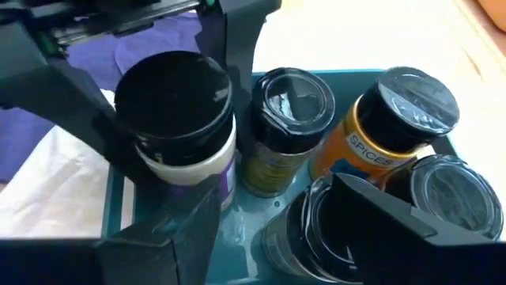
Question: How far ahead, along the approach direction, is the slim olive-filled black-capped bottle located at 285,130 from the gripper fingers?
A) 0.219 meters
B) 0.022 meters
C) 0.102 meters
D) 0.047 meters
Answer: B

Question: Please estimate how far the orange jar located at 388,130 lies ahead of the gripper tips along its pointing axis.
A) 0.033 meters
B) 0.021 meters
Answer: A

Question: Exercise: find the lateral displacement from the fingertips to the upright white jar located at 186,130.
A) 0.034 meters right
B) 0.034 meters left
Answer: B

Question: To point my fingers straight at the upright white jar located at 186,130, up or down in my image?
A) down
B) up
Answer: B

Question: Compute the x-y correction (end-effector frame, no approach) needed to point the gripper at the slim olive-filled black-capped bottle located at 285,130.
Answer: 0.005 meters right and 0.018 meters up.

